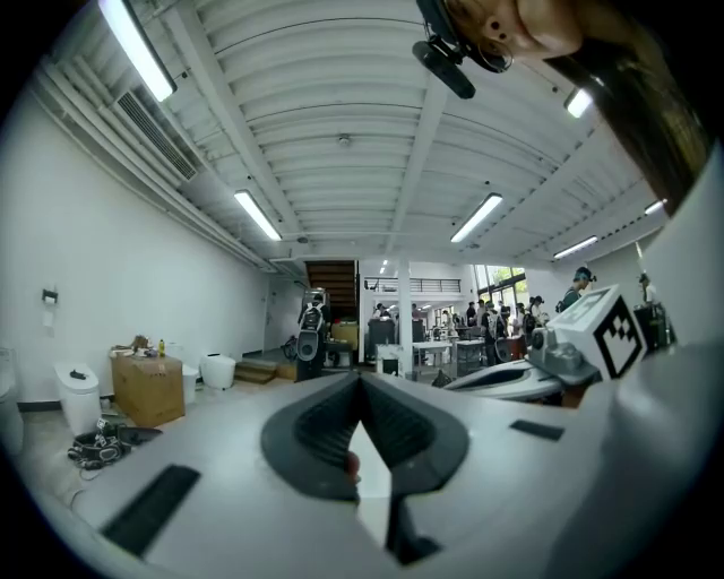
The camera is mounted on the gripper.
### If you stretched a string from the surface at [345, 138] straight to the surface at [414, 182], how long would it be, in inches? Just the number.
34.5

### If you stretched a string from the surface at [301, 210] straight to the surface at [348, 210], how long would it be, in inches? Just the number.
29.3

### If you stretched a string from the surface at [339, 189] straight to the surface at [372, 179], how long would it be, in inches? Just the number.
17.8

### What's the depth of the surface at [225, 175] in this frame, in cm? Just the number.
156.4

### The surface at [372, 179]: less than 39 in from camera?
no

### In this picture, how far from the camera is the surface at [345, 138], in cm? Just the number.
130.3

